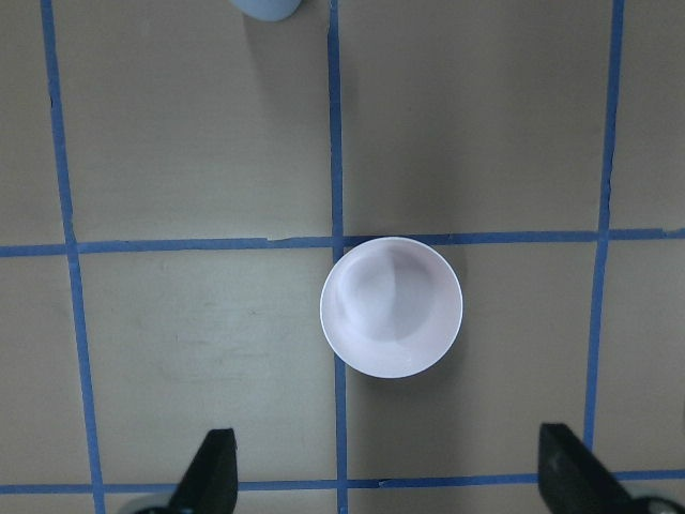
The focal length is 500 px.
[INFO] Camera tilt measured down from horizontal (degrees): 81
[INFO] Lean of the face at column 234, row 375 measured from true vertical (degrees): 90
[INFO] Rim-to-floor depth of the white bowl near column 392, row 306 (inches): 1.7
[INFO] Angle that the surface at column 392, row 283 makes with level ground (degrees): 2
